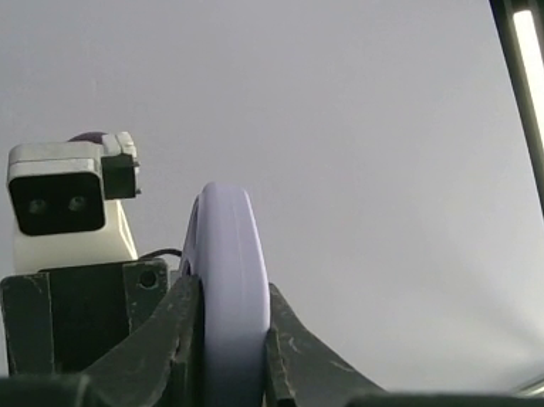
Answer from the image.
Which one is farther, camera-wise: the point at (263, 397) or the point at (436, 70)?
I think the point at (436, 70).
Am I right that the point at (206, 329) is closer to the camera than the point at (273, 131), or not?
Yep.
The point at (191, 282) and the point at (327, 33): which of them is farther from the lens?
The point at (327, 33) is the farther one.
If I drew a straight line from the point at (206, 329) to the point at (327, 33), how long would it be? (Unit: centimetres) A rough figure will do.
The distance is about 78 centimetres.
